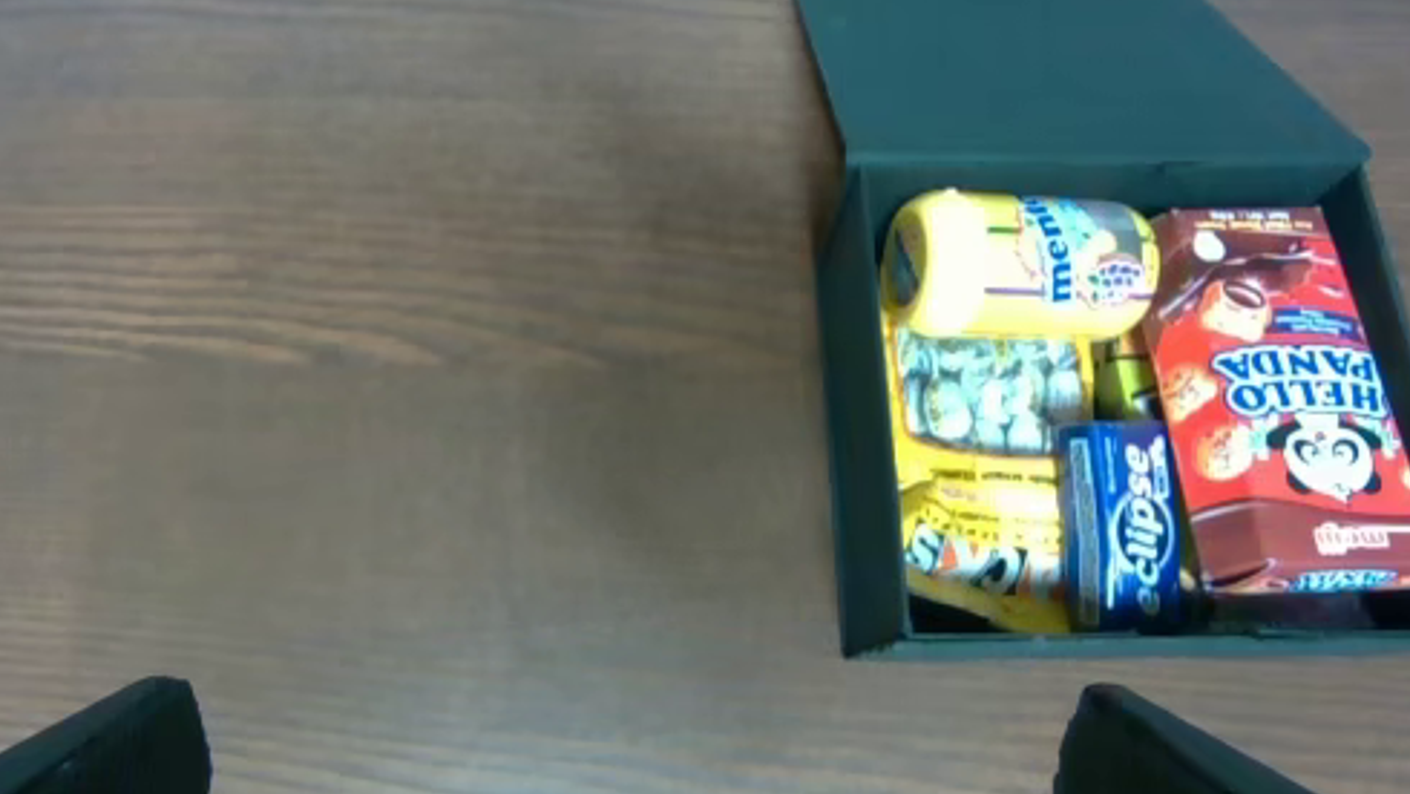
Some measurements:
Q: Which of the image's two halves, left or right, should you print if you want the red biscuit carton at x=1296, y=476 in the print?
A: right
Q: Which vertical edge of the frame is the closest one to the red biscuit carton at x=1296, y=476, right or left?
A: right
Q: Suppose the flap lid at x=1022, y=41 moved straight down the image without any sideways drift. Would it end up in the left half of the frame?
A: no
